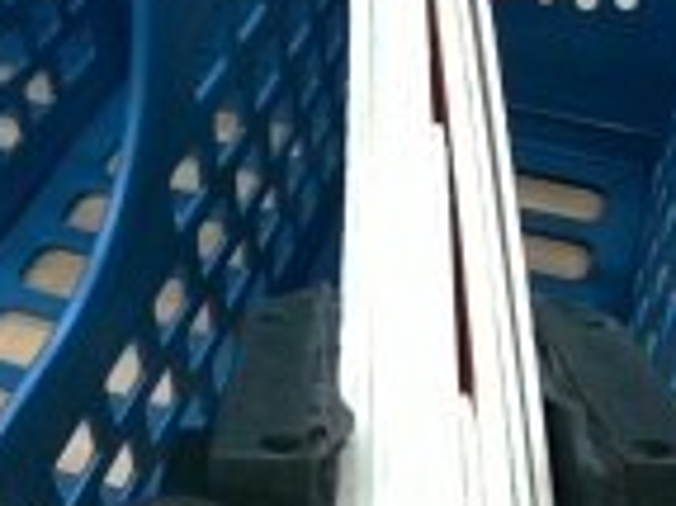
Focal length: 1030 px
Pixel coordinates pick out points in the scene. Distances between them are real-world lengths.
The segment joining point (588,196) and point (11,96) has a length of 16 centimeters.
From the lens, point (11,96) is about 27 centimeters away.
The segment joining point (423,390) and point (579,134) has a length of 22 centimeters.
